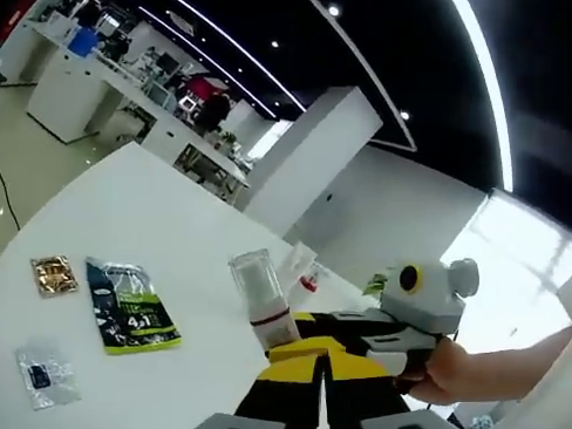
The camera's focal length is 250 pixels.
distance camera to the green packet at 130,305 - 27.7 cm.
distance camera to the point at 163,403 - 18.5 cm.
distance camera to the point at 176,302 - 36.0 cm.
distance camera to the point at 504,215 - 198.6 cm.
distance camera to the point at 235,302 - 48.8 cm.
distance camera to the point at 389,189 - 329.6 cm.
